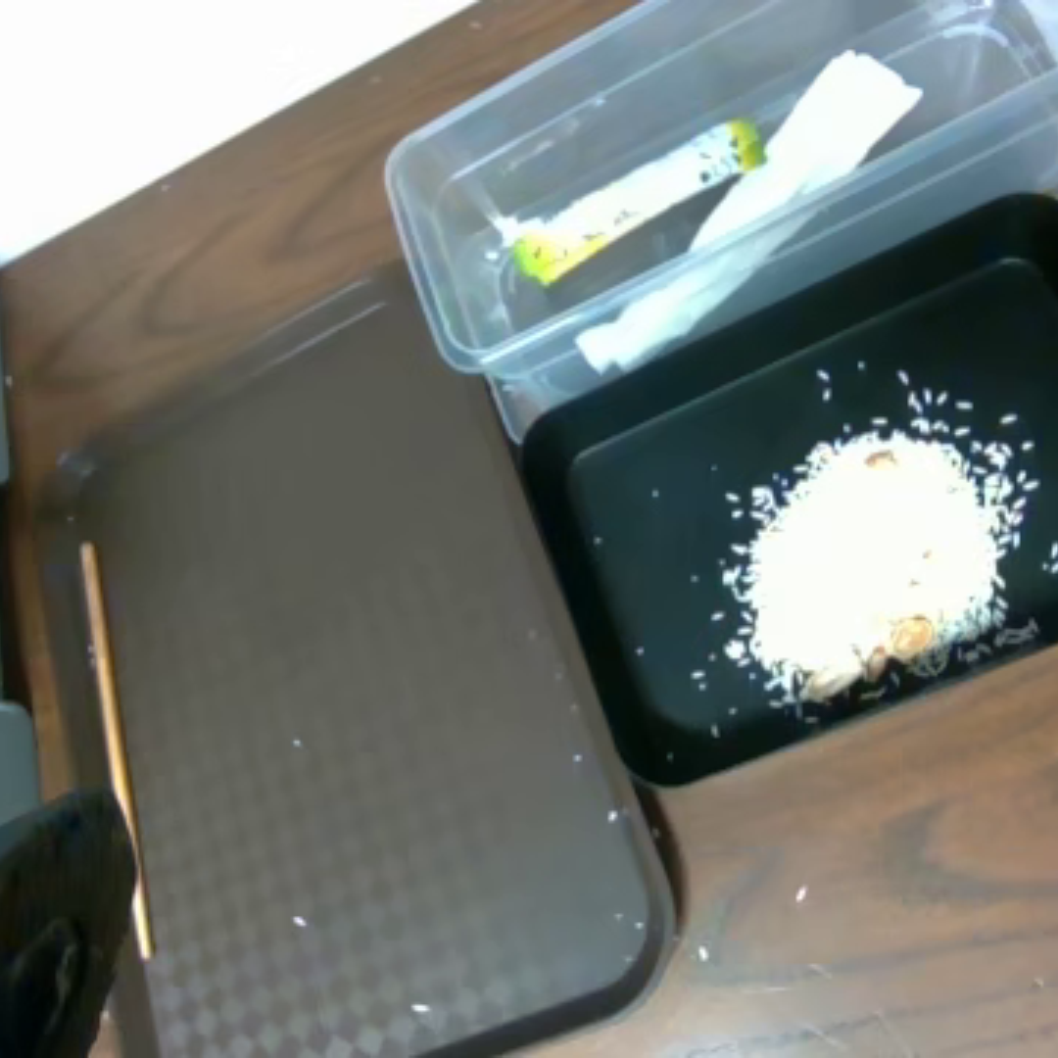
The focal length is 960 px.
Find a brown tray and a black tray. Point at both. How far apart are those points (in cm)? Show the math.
Brown tray: pixel (409, 900), depth ≈ 46.2 cm
Black tray: pixel (985, 310), depth ≈ 44.5 cm
Offset in the image plane ≈ 39.3 cm
Depth offset = 46.2 - 44.5 = 1.7 cm
Straight-line distance = √(offset in the image plane² + depth offset²) = √(39.3² + 1.7²) = 39.3 cm
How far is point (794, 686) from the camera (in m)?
0.429
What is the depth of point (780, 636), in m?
0.437
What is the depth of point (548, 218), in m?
0.501
